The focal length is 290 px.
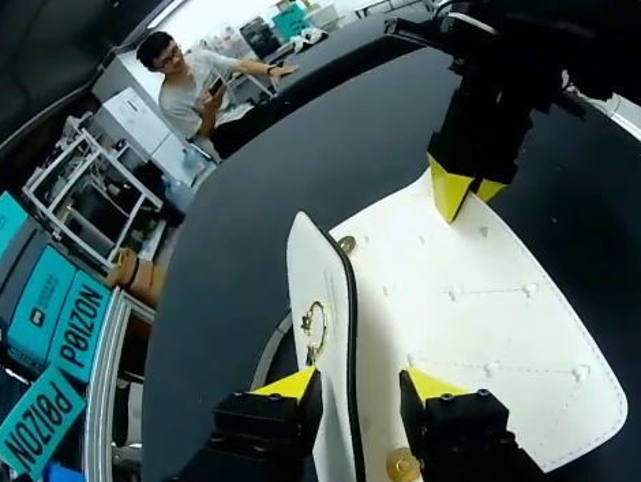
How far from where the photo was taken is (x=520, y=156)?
0.215 meters

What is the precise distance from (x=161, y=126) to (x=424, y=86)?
484.0 cm

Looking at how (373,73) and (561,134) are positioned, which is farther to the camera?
(373,73)

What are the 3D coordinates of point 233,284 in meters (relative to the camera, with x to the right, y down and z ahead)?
(-0.106, 0.051, 0.338)

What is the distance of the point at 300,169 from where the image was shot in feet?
1.383

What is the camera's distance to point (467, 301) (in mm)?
141

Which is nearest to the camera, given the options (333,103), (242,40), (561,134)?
(561,134)

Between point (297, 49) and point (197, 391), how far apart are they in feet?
6.623

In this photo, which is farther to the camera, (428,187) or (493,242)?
(428,187)

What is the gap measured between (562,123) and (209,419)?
1.567 feet

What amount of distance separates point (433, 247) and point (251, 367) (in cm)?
18.9

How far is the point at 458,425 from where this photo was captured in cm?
6.1

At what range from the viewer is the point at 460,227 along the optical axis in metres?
0.163

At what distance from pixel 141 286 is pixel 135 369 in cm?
68.0

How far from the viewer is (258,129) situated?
1.513 meters

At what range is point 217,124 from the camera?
4.774 ft

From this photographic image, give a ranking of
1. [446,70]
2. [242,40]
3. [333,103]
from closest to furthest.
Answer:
[446,70] → [333,103] → [242,40]

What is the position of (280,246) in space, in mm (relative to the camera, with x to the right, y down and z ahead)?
(-46, 6, 329)

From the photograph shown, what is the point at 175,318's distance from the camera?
1.261 ft

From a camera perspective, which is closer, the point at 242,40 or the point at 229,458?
the point at 229,458

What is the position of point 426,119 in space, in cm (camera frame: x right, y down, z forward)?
(13.0, -16.0, 33.3)

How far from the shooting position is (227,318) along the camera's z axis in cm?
30.7
